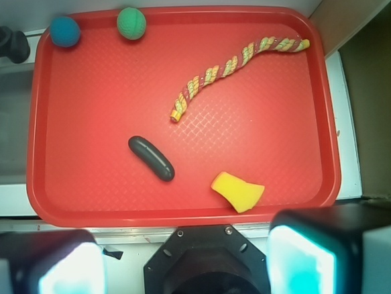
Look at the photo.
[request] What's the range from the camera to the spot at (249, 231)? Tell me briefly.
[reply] Somewhere near 29.4 cm.
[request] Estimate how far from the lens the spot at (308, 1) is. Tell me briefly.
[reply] Maybe 30.9 cm.
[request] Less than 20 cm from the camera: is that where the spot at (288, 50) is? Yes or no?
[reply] no
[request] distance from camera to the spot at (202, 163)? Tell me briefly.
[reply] 30.3 cm.
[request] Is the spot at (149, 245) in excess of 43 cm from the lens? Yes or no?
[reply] no
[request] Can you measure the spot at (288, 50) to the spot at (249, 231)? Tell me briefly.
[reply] About 26.3 cm apart.
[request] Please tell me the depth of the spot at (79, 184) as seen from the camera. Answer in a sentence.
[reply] The spot at (79, 184) sits about 29.1 cm away.
